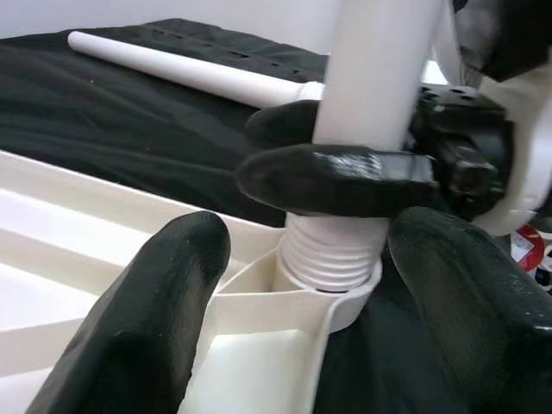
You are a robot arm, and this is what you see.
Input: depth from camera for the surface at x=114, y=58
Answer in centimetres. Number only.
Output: 41.6
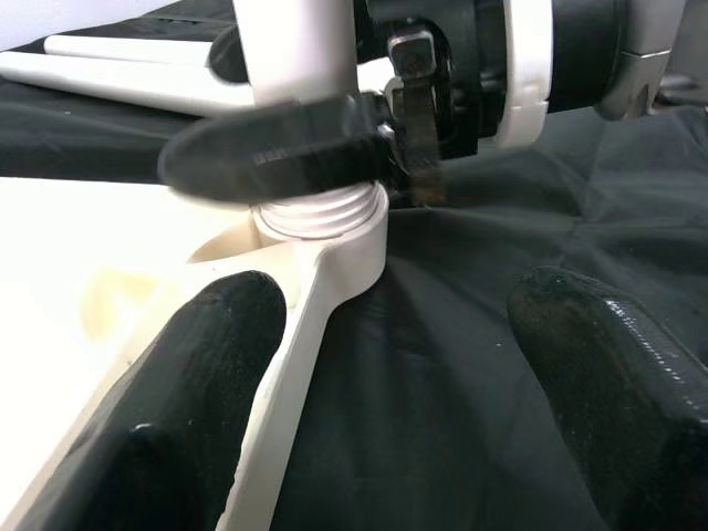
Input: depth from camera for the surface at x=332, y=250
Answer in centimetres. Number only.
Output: 16.3
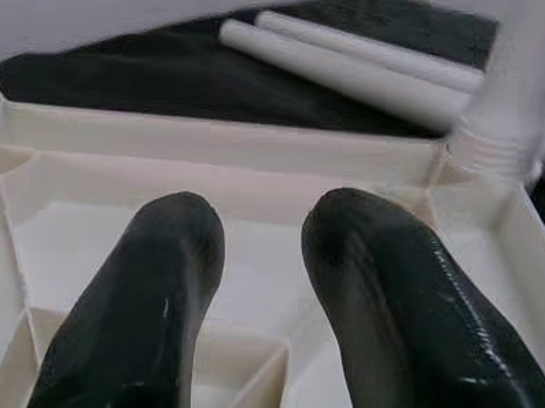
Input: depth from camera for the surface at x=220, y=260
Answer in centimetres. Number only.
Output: 9.8
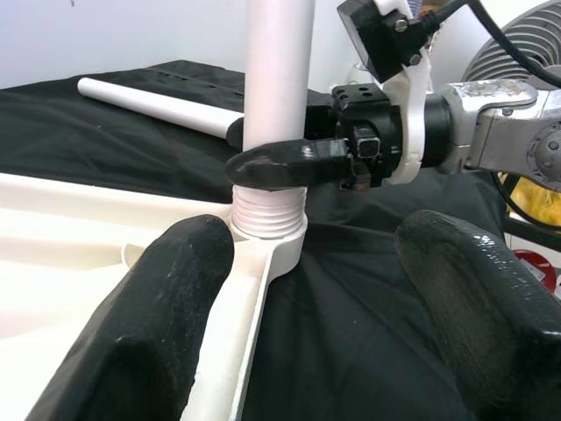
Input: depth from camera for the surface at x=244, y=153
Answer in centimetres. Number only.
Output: 19.1
